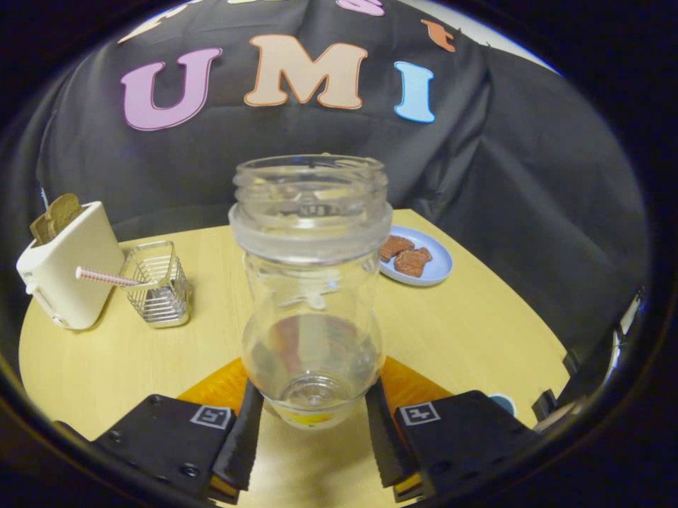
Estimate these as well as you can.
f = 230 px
Operator: What's the camera depth reading for the spot at pixel (150,324)?
Options: 0.223 m | 0.123 m | 0.404 m
Robot: 0.223 m
Operator: The spot at pixel (474,137) is how far from the camera?
Options: 0.790 m | 0.482 m
Robot: 0.790 m
Operator: Please report the distance between the lens and the spot at pixel (229,360).
Options: 0.233 m | 0.735 m | 0.414 m
Robot: 0.233 m
Operator: camera to the spot at pixel (424,406) distance pls
Options: 0.067 m | 0.037 m
Robot: 0.067 m
Operator: Check whether the spot at pixel (508,270) lies at a greater depth than the spot at pixel (155,229).
Options: No | Yes
Robot: Yes
Operator: What's the distance to the spot at pixel (436,286) from the camera position?
Options: 1.843 m | 0.428 m | 0.888 m
Robot: 0.428 m
Operator: How distant is the spot at pixel (436,286) from the spot at pixel (155,229)?
Options: 5.471 m | 1.463 m | 0.757 m | 2.829 m
Robot: 0.757 m
